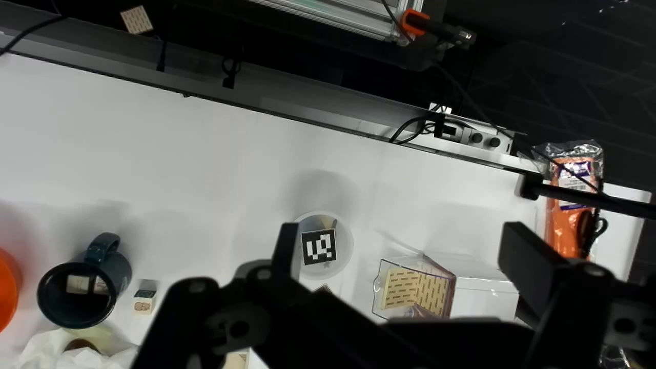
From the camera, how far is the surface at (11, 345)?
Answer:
Depth: 62.3 cm.
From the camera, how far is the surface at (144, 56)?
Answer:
Depth: 67.1 cm.
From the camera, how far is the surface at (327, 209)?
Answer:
Depth: 69.5 cm.
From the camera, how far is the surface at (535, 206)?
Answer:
Depth: 78.7 cm.
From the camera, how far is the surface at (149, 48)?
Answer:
Depth: 67.1 cm.
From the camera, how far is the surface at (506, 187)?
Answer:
Depth: 76.6 cm.
